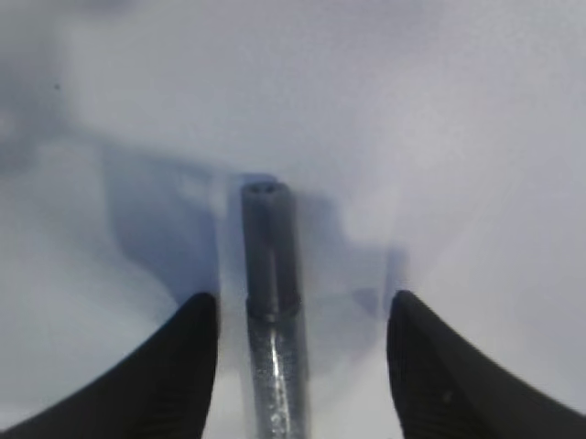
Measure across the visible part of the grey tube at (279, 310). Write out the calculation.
True span: about 1.3 cm
Edge pixels: (247, 313), (300, 309)
Span in pixels = sqrt((300 - 247)^2 + (313 - 309)^2) = 53 px
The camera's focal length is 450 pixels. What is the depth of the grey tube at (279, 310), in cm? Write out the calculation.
Distance = focal length * true span / span in pixels = 450 * 1.3 / 53 = 11.0 cm
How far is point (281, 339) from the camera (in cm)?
10.8
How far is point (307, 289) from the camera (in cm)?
11.6
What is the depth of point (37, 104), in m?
0.094
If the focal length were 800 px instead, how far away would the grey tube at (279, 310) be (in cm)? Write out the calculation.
Distance = focal length * true span / span in pixels = 800 * 1.3 / 53 = 19.6 cm
